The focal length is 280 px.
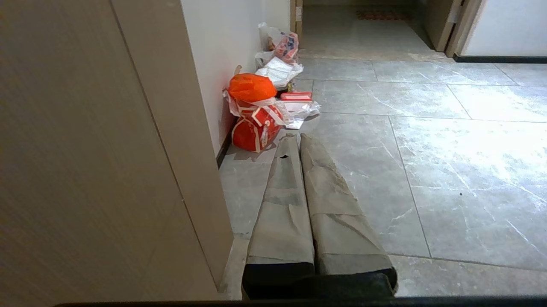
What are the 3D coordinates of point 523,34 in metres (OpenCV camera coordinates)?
(1.598, -0.793, 1.769)

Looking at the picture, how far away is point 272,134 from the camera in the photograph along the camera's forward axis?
1233mm

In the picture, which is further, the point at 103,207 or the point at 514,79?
the point at 514,79

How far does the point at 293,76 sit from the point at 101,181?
1421 mm

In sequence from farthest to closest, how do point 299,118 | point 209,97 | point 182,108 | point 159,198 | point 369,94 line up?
point 369,94 > point 299,118 > point 209,97 > point 182,108 > point 159,198

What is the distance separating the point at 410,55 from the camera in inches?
80.60

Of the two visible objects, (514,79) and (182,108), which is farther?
(514,79)

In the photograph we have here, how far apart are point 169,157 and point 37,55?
205 millimetres

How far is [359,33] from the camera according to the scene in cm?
248.4

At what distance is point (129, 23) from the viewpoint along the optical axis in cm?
28.0

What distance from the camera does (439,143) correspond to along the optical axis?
1.239m

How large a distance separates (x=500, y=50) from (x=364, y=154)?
1483mm

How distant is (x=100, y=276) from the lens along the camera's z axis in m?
0.252

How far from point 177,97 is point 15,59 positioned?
25.1cm

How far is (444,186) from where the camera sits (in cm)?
103.8

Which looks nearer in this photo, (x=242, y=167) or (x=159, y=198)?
(x=159, y=198)

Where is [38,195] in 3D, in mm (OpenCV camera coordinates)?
(-160, 25, 189)

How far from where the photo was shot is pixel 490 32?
178.6 cm

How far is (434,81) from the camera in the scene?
1.712 metres

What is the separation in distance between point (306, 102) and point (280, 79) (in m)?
0.225

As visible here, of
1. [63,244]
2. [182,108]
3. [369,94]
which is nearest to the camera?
[63,244]

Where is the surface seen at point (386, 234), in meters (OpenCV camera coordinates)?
(0.361, 0.245, 0.888)

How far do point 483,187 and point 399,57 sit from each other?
1318 millimetres
